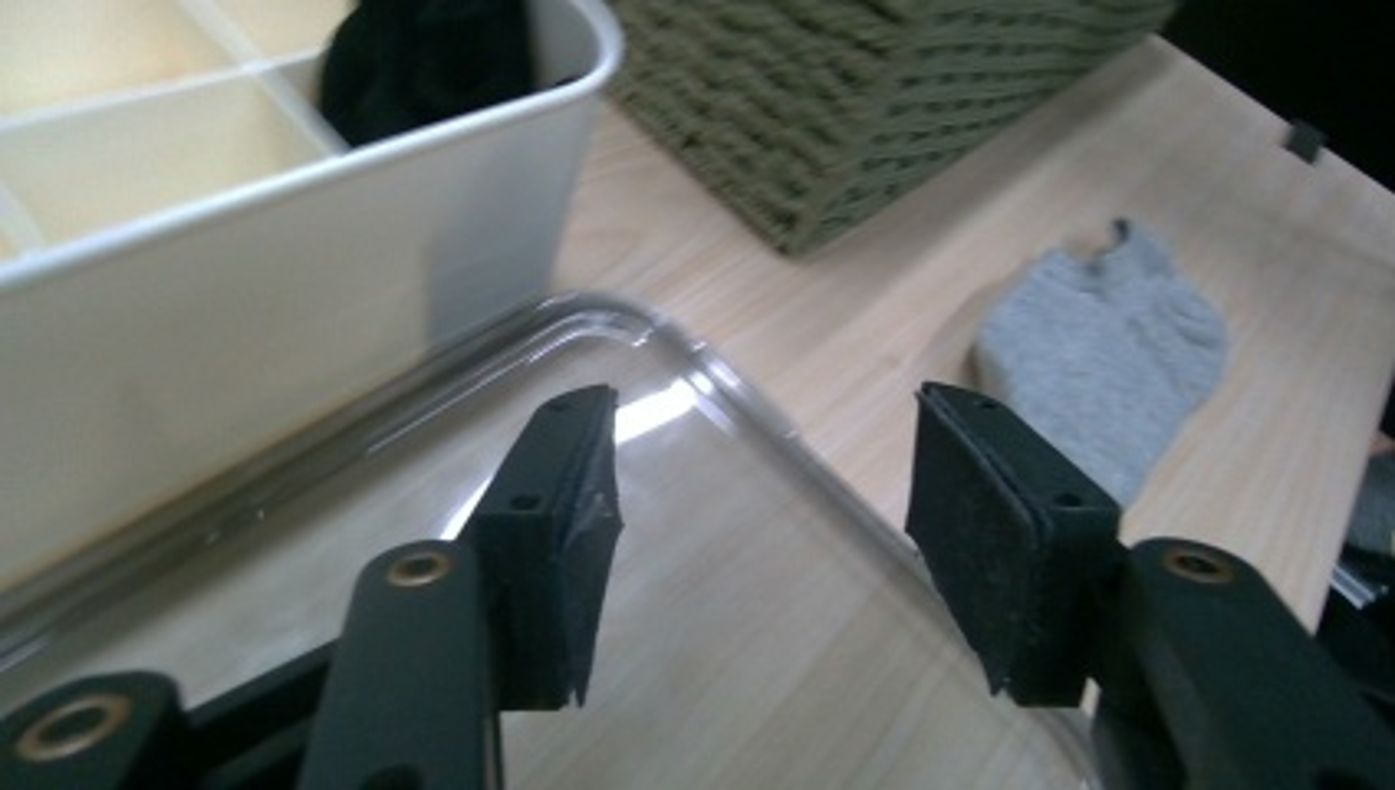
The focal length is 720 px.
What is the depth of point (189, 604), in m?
0.145
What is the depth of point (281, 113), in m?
0.166
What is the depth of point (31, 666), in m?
0.133
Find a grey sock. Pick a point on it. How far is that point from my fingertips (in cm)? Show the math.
Where the fingertips would meet: at (759, 442), depth ~ 11.4 cm
Grey sock: at (1110, 353), depth ~ 26.3 cm
Forward = object depth - fingertip depth = 26.3 - 11.4 = 14.9 cm
Right of the fingertips ~ 14.3 cm
Down from the fingertips ~ -2.3 cm
Distance = sqrt(forward**2 + right**2 + down**2) = sqrt(14.9**2 + 14.3**2 + (-2.3)**2) = 20.8 cm
